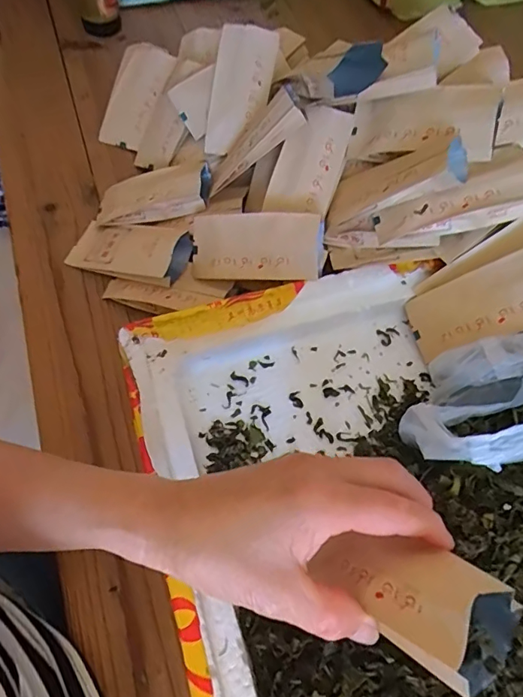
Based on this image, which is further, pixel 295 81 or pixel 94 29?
pixel 94 29

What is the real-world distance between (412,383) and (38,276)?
0.330 metres

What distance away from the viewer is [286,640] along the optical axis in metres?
0.272

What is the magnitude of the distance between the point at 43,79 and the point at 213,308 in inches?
15.82

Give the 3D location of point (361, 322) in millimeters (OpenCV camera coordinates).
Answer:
(80, -21, 384)

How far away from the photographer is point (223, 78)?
432mm

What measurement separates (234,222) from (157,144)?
15.4 cm

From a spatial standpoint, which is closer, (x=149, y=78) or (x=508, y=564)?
(x=508, y=564)

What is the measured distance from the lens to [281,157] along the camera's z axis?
397 mm

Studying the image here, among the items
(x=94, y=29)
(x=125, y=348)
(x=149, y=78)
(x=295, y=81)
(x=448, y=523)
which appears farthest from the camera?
(x=94, y=29)

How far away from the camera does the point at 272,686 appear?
26.8 cm

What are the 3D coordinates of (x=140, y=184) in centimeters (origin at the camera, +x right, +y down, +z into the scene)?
(-11.0, -14.9, 43.6)

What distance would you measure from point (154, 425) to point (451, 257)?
25.3cm

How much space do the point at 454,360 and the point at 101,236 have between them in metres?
0.318

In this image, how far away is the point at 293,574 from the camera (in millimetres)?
213

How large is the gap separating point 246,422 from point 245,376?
0.118 ft

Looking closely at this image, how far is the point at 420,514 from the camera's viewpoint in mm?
227

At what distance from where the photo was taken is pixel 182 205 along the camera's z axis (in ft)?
1.373

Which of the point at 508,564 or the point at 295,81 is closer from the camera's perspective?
the point at 508,564

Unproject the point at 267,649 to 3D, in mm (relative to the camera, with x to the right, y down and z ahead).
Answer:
(4, 174, 276)

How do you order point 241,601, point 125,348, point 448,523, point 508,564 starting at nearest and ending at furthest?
point 241,601 < point 508,564 < point 448,523 < point 125,348

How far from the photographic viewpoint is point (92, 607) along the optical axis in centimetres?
31.3

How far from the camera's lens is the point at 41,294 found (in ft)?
1.360
